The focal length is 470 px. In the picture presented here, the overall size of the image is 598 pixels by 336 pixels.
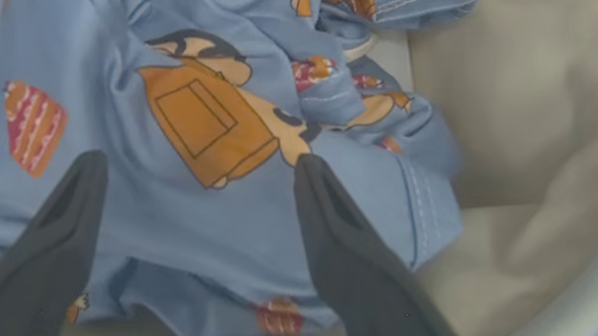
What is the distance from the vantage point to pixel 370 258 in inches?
3.07

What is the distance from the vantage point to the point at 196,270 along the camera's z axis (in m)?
0.135

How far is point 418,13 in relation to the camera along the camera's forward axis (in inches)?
7.50

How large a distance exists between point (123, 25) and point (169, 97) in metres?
0.022

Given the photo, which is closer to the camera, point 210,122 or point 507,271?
point 210,122

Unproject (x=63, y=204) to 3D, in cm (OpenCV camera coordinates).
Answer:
(-4.3, 0.7, 8.3)

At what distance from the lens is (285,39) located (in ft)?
0.469

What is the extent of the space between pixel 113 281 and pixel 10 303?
8.5 cm

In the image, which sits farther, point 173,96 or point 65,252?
point 173,96

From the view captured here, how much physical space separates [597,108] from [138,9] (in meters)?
0.141

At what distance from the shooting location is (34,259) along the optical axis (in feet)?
0.230

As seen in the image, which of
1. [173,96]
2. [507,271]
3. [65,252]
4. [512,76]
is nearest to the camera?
[65,252]

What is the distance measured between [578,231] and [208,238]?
101mm

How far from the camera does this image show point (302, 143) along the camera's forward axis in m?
0.129

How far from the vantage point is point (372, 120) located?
16.1 cm

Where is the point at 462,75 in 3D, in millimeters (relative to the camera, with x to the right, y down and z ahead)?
(65, -38, 203)

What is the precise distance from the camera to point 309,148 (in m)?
0.130
